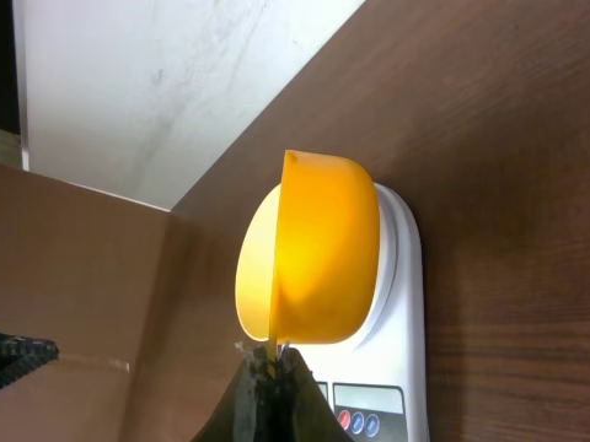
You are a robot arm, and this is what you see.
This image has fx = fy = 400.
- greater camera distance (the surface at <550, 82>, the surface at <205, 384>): surface at <205, 384>
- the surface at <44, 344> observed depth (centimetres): 30
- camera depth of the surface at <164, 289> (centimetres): 90
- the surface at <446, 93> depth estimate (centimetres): 31
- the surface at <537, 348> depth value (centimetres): 20
